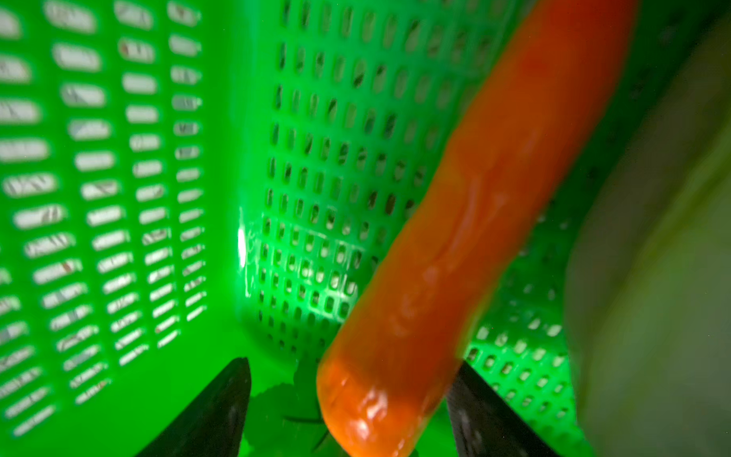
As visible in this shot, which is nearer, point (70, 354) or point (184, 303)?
point (70, 354)

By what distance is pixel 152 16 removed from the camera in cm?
6.3

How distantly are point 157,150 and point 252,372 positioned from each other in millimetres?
101

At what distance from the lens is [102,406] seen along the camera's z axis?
0.08 meters

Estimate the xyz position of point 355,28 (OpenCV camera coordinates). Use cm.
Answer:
(-0.3, -5.7, 8.0)

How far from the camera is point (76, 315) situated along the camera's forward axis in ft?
0.23

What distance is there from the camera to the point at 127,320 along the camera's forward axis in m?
0.08

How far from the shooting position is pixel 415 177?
9.2 cm

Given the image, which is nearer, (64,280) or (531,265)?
(64,280)

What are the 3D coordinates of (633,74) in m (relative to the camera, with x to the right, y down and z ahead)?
(0.070, -0.038, 0.074)

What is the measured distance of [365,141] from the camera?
91 millimetres

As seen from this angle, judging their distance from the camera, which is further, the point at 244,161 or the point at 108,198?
the point at 244,161

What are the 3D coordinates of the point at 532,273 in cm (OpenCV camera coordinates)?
(5.7, 1.4, 9.7)

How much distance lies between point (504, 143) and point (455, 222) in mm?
20

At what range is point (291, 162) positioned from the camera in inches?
3.86

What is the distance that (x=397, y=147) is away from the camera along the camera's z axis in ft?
0.29

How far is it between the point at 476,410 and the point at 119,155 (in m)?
0.12

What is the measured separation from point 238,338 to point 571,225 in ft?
0.47

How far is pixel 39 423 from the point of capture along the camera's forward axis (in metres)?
0.07

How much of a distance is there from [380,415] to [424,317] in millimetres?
29
